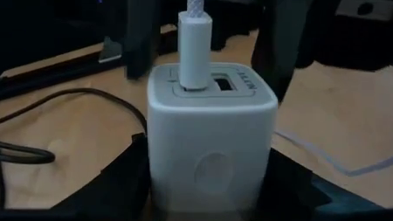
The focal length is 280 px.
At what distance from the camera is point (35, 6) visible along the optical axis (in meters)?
0.940

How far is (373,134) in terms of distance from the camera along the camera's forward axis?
0.323 m

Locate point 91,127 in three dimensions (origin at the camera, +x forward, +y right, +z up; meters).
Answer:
(0.423, -0.161, -0.026)

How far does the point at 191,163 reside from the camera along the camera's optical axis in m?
0.072

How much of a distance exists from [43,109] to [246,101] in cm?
51.7

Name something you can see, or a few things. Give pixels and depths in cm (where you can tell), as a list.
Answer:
- small white cube-shaped wall charger (210, 146): 7.0 cm
- thin white braided usb cable (194, 32)

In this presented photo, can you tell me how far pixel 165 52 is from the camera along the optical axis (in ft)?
1.863

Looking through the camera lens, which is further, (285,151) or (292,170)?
(285,151)

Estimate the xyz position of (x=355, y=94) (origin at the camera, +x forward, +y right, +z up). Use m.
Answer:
(0.378, 0.201, 0.020)

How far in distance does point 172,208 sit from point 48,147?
387 mm

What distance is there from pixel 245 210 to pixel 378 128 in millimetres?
307

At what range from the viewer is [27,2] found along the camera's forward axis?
0.930 m

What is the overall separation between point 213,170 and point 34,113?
0.509m

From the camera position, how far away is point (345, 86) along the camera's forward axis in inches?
15.51

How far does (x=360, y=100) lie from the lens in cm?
36.8

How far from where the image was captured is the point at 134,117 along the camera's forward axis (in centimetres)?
42.5

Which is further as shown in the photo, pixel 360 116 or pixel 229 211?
pixel 360 116
